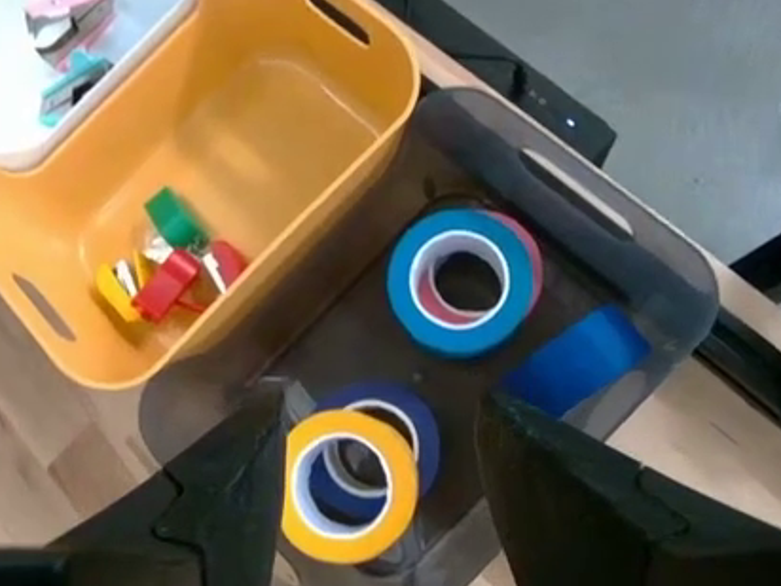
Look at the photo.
The grey bin at (662,277) vs. the blue roll at (577,353) — which is nearer the gripper?
Answer:
the blue roll
By how much should the gripper move forward to bring its tips level with the blue-and-pink roll at (461,283) in cm?
Answer:
18.7 centimeters
Robot, how far forward along the gripper's pointing direction is the yellow tape roll at (349,482) from your fingertips in cm?
Answer:
13.5 centimeters
What's the left-right and up-down distance between where the gripper is pointing and the yellow tape roll at (349,482) in cm?
Answer:
left by 0.2 centimeters, then down by 11.6 centimeters
